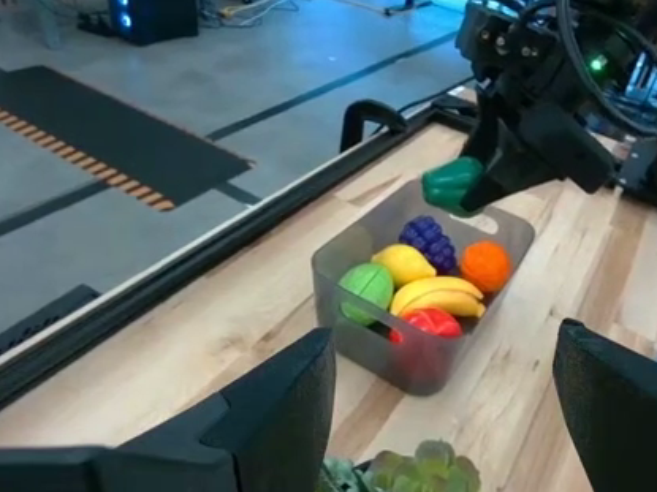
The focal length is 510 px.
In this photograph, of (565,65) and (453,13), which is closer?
(565,65)

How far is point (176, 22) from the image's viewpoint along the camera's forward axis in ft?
11.645

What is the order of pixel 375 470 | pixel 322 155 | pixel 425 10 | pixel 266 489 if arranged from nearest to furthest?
pixel 266 489, pixel 375 470, pixel 322 155, pixel 425 10

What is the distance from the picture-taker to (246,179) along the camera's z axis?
7.437 feet

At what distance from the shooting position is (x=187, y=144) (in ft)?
8.082

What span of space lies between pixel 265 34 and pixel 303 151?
1.735 metres

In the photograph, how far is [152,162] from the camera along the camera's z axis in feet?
7.626

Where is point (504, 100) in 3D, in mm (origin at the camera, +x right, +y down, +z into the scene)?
(136, -113, 385)

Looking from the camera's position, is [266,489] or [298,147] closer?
[266,489]

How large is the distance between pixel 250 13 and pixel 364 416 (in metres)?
4.290

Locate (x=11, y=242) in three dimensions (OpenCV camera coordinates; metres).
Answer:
(-1.046, -0.009, 1.851)

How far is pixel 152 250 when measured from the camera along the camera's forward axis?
1.860 m

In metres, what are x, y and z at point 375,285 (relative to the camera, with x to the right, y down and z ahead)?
(0.043, 0.035, 0.448)

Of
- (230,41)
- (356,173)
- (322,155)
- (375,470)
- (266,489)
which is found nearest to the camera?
(266,489)

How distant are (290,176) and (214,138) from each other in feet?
1.568

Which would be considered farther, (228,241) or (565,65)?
(228,241)

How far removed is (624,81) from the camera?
0.331 metres

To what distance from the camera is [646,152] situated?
748 mm

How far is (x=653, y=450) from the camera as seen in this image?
0.065 meters

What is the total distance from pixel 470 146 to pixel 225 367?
10.69 inches

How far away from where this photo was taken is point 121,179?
2.205 meters

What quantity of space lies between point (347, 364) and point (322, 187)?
0.269m

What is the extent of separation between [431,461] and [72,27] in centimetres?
397.3
